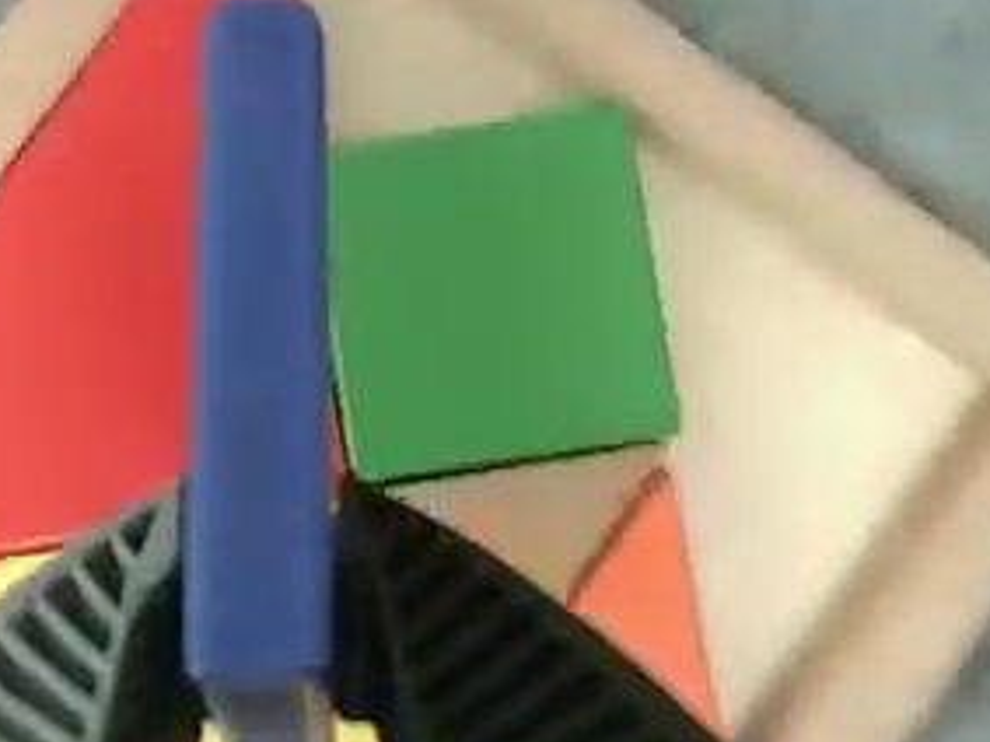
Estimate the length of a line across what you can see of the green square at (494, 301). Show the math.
Actual span: about 3.7 cm
Opposite edges: (469, 126), (519, 465)
Span in the image = sqrt((519 - 469)^2 + (465 - 126)^2) = 343 px
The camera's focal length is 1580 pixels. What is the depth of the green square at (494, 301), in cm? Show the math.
Distance = focal length * actual span / span in the image = 1580 * 3.7 / 343 = 17.0 cm
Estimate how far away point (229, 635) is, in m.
0.100
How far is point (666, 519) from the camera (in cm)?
16.6
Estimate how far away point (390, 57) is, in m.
0.177
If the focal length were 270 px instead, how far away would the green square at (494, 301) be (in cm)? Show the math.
Distance = focal length * actual span / span in the image = 270 * 3.7 / 343 = 2.9 cm
